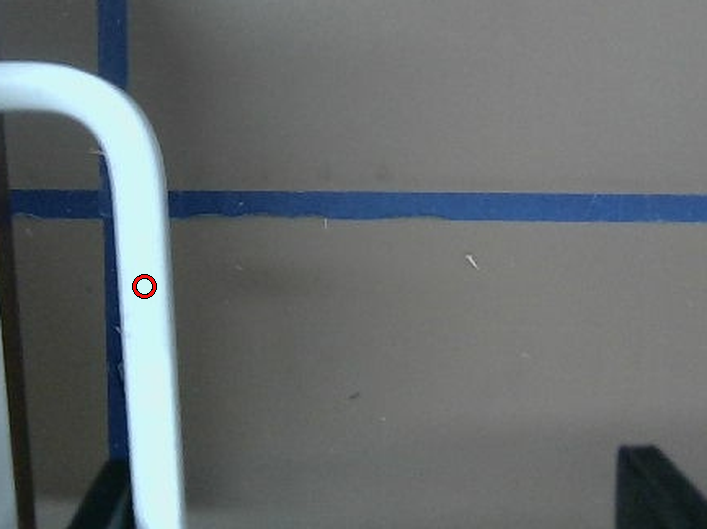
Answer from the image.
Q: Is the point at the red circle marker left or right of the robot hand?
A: Left
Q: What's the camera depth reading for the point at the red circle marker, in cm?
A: Around 14.9 centimeters
